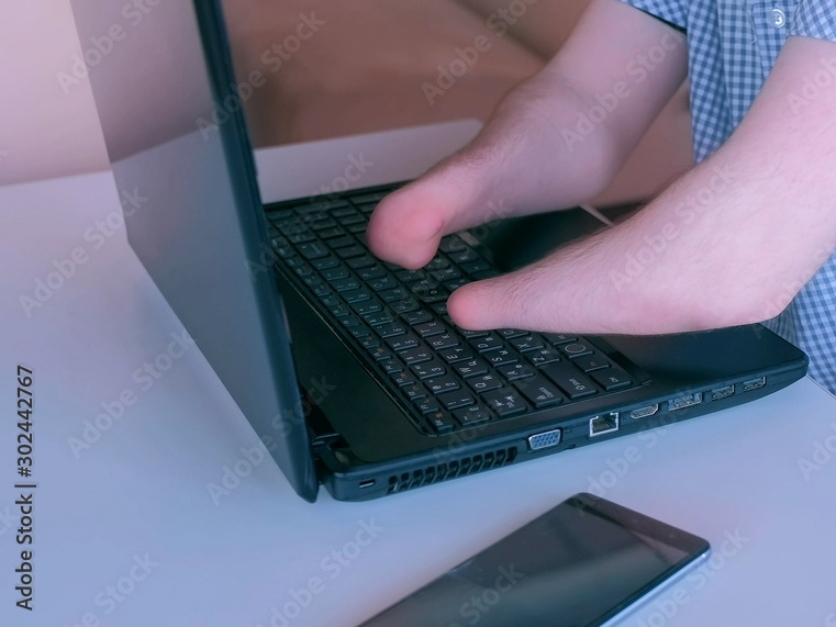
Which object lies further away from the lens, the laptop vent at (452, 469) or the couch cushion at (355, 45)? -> the couch cushion
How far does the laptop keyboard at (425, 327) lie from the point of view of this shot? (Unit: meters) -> approximately 0.889 meters
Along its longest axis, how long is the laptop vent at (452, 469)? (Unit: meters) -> approximately 0.066 meters
